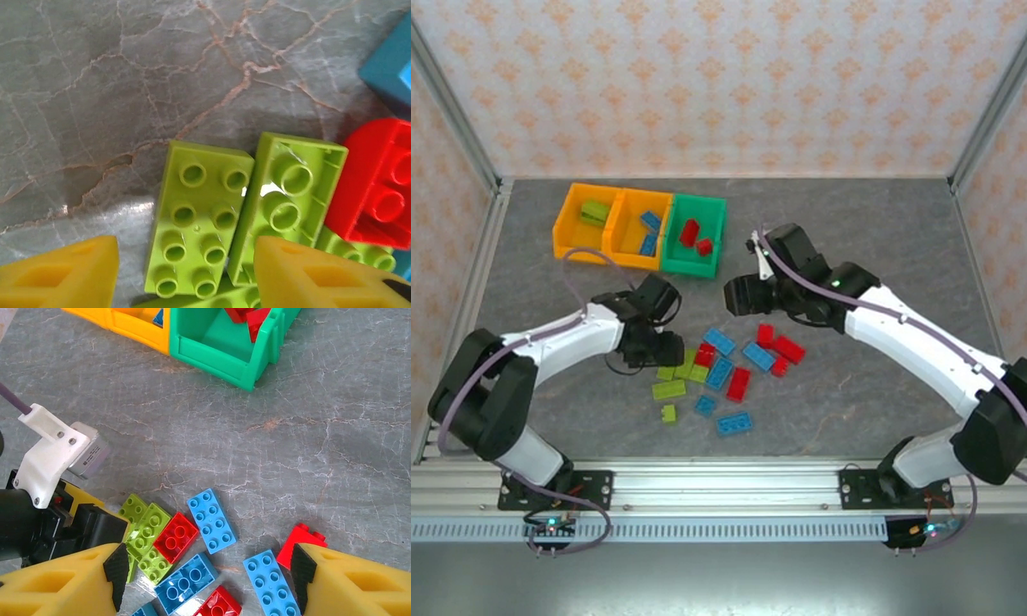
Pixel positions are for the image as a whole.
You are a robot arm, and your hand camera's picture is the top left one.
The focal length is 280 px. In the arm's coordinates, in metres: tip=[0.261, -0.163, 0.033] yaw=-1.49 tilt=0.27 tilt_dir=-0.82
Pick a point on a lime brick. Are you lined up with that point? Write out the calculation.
Lime brick: pixel (199, 223)
Where the gripper would land: (180, 231)
Gap right in the image ≈ 0.007 m
Gap up in the image ≈ 0.000 m
Image right, in the arm's axes = (cos(yaw), sin(yaw)) = (cos(-1.49), sin(-1.49)) = (0.081, -0.997)
Image up, in the arm's axes = (-sin(yaw), cos(yaw)) = (0.997, 0.081)
Move = gap right · image right + gap up · image up = 0.007 · (0.081, -0.997) + 0.000 · (0.997, 0.081) = (0.001, -0.007) m
Goal = tip + move = (0.261, -0.163) + (0.001, -0.007) = (0.262, -0.170) m
Length of the move = √(0.001² + (-0.007)²) = 0.007 m
Lined up (within 0.02 m)? 0.007 < 0.02, so yes
